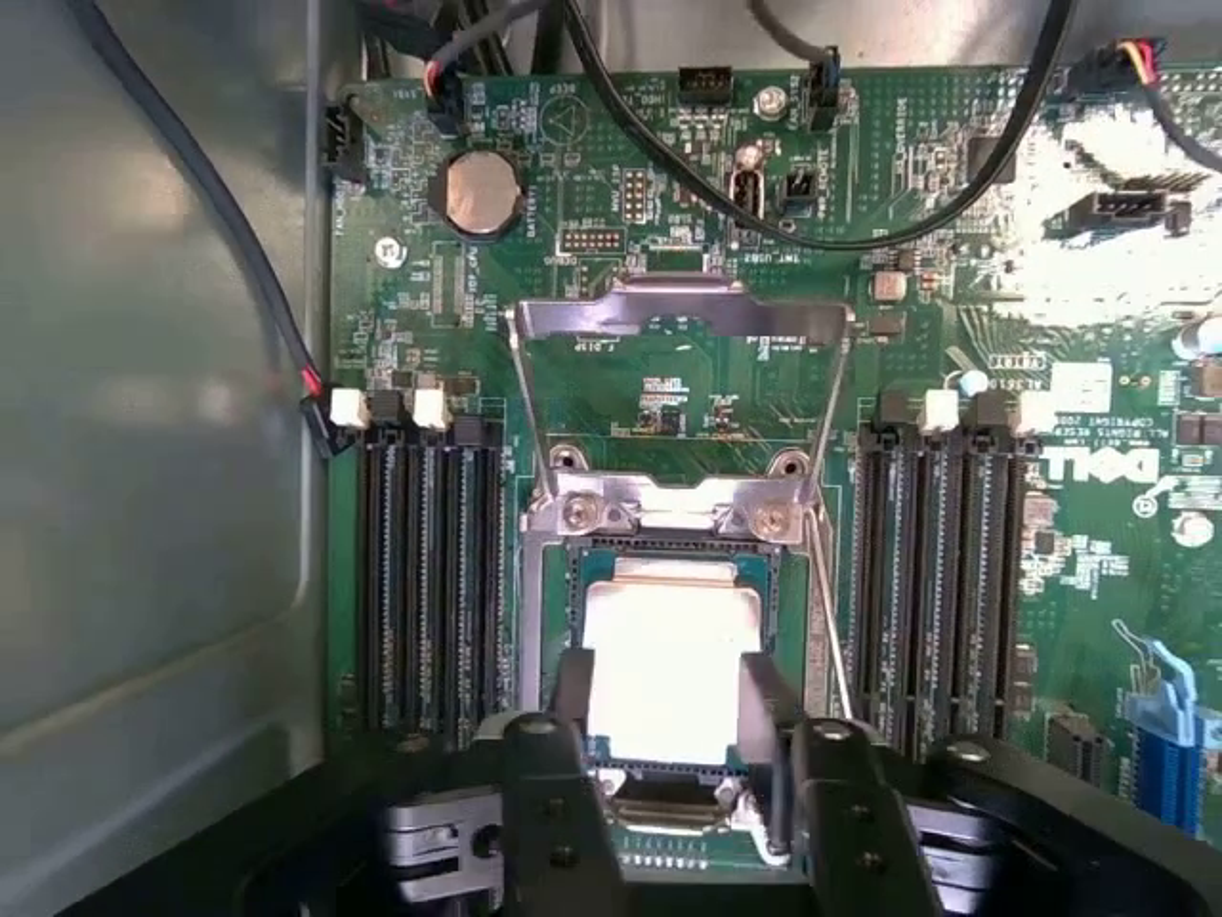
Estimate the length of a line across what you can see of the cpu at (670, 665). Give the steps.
Real span ≈ 5.0 cm
Opposite edges: (666, 763), (675, 561)
Span in pixels = sqrt((675 - 666)^2 + (763 - 561)^2) = 202 px
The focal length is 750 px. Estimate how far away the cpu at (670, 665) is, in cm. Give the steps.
Depth = focal length * real span / span in pixels = 750 * 5.0 / 202 = 18.6 cm
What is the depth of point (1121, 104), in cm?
17.3
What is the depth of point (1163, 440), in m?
0.174
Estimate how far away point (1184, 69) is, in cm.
17.1
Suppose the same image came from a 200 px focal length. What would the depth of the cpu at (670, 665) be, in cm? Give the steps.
Depth = focal length * real span / span in pixels = 200 * 5.0 / 202 = 5.0 cm
